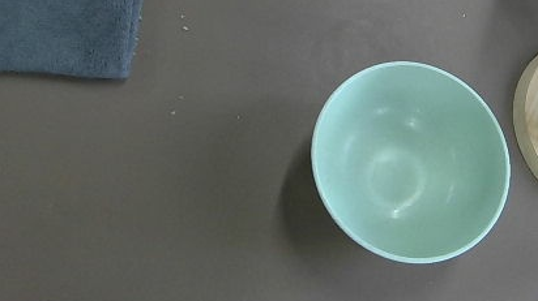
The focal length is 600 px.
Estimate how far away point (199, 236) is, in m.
0.411
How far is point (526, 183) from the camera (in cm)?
46.4
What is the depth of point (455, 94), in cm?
42.5
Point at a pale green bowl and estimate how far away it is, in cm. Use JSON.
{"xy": [408, 147], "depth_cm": 44.4}
